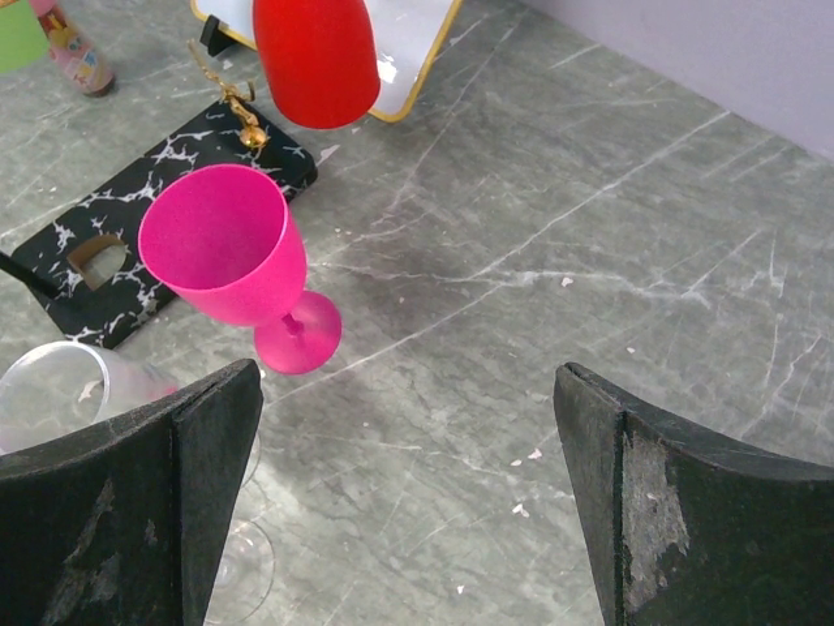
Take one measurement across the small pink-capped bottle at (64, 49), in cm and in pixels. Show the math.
True size ~ 3.6 cm
Endpoints: (53, 59), (81, 35)
Size in the image = sqrt((81 - 53)**2 + (59 - 35)**2) = 37 px
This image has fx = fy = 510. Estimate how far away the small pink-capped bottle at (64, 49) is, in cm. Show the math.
Distance from the camera = focal length * true size / size in the image = 510 * 3.6 / 37 = 49.6 cm
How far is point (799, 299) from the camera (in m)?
0.416
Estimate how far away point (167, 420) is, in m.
0.095
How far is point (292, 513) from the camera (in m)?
0.376
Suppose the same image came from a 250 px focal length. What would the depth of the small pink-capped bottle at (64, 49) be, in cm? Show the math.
Distance from the camera = focal length * true size / size in the image = 250 * 3.6 / 37 = 24.3 cm
